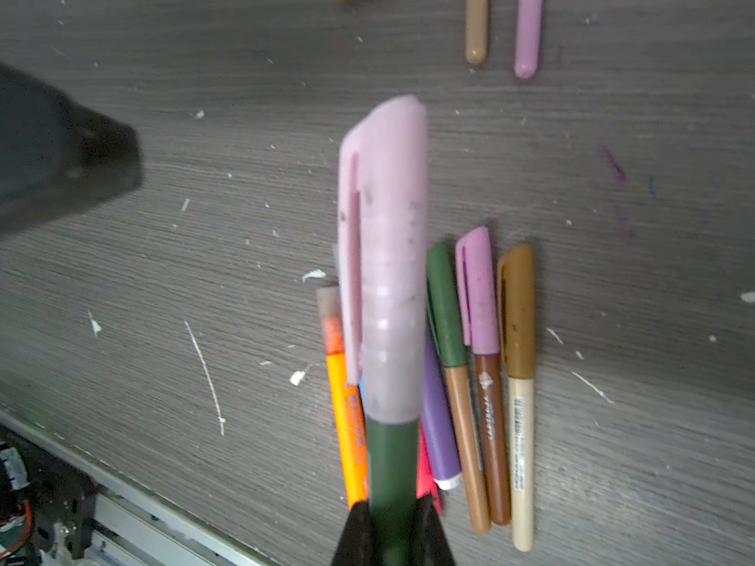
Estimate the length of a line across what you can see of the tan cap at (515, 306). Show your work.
Real size: about 5.8 cm
Opposite edges: (515, 247), (517, 378)
Size in pixels = sqrt((517 - 515)^2 + (378 - 247)^2) = 131 px
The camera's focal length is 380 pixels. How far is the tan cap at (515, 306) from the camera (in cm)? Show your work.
Depth = focal length * real size / size in pixels = 380 * 5.8 / 131 = 16.8 cm
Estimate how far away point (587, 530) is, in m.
0.182
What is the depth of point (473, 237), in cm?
18.4
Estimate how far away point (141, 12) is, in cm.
27.3
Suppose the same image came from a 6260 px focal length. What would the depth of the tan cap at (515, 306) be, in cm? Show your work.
Depth = focal length * real size / size in pixels = 6260 * 5.8 / 131 = 277.2 cm
